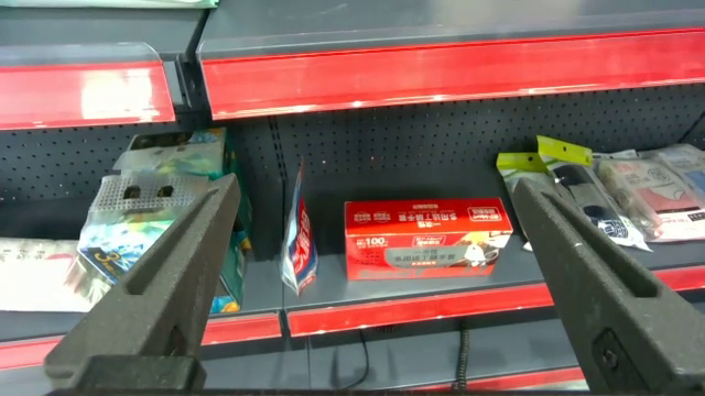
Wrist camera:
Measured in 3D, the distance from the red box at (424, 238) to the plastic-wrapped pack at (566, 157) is 16 inches.
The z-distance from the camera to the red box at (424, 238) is 20 inches.
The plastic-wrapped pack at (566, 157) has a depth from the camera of 28 inches.
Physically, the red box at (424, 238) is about 9 inches in length.
